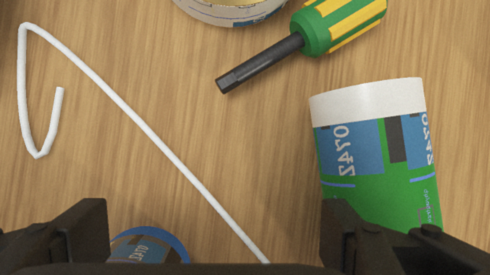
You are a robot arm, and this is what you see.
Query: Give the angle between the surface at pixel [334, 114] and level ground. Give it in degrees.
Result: 55
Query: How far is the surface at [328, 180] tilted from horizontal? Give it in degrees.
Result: 77
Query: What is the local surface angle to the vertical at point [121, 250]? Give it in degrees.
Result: 0
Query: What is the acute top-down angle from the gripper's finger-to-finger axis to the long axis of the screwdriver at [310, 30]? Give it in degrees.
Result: 32
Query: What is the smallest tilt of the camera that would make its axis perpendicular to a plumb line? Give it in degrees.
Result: 85
